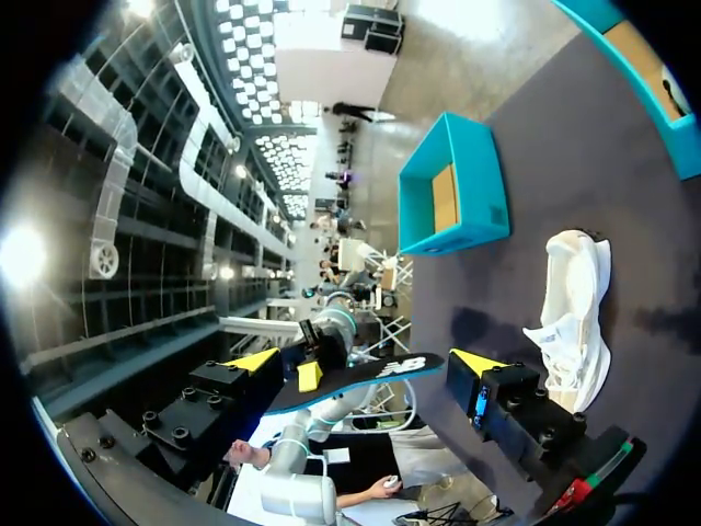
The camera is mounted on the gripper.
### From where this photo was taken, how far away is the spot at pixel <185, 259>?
approximately 482.9 cm

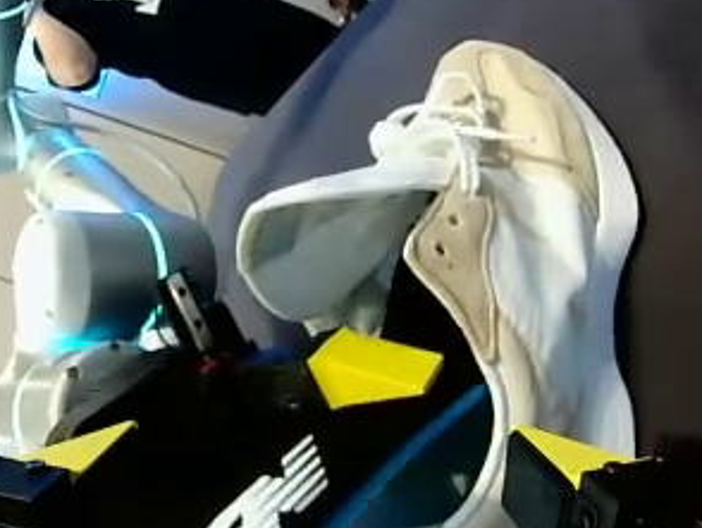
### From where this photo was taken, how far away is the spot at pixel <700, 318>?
approximately 16.8 cm

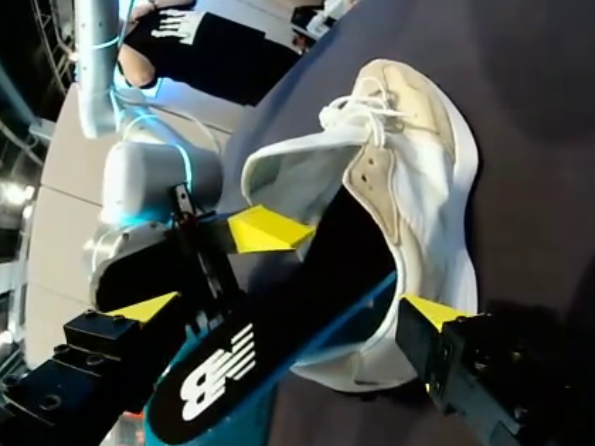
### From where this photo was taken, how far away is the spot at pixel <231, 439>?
approximately 32.6 cm

